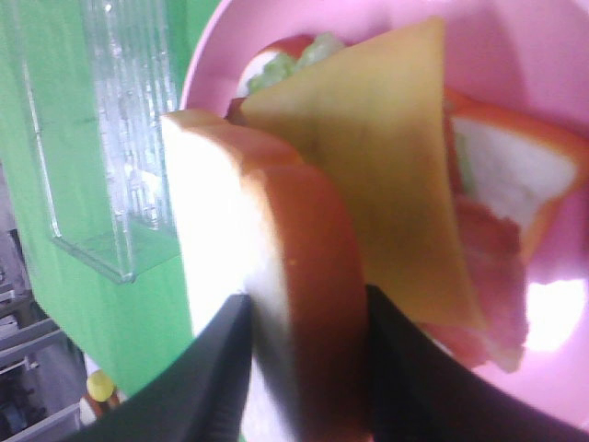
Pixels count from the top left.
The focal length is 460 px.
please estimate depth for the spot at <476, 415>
The camera is 6.5 centimetres from the spot at <476, 415>.

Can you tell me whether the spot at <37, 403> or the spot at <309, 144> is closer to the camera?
the spot at <309, 144>

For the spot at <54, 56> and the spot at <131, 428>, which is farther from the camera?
The spot at <54, 56> is further.

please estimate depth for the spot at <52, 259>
54.4 centimetres from the camera.

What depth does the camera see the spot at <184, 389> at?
Around 7.5 centimetres.

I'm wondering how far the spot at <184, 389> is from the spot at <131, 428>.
That's roughly 1.2 centimetres.

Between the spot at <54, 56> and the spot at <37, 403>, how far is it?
Approximately 381.5 centimetres.

